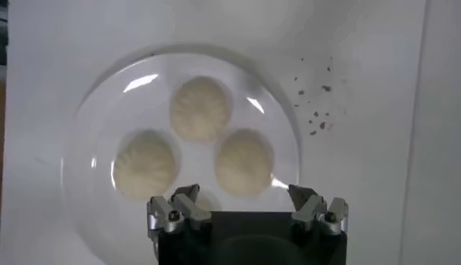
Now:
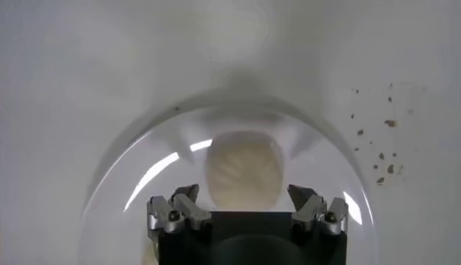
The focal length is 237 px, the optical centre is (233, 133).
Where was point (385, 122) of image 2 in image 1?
[323, 87]
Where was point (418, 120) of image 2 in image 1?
[350, 88]
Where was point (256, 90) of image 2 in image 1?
[218, 48]
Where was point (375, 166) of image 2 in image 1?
[310, 121]
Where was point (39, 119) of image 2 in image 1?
[41, 52]
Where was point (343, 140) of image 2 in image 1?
[286, 97]
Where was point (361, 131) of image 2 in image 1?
[302, 91]
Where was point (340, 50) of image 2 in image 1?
[291, 23]
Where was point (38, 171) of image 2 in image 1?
[38, 93]
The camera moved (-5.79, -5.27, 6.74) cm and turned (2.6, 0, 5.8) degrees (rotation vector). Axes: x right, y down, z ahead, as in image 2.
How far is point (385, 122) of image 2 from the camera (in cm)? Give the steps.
Same point in image 1: (323, 87)
Lens distortion: small
With the camera's turn undone = (323, 87) rotated by (-2.6, 0, -5.8) degrees = (318, 89)
Disparity in x = 318 - 385 = -67 px
Pixels from centre = 318 - 233 = 85 px
Depth = (focal length * move right - pixels from centre * move ahead) / disparity = (237 * (-5.79) - 85 * 6.74) / (-67) = (-1372.23 - 572.9) / (-67) = -1945.13 / (-67) = 29.0 cm
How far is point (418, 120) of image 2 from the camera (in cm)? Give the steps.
Same point in image 1: (350, 88)
Lens distortion: small
With the camera's turn undone = (350, 88) rotated by (-2.6, 0, -5.8) degrees = (344, 88)
Disparity in x = 344 - 418 = -74 px
Pixels from centre = 344 - 233 = 111 px
Depth = (focal length * move right - pixels from centre * move ahead) / disparity = (237 * (-5.79) - 111 * 6.74) / (-74) = (-1372.23 - 748.14) / (-74) = -2120.37 / (-74) = 28.7 cm
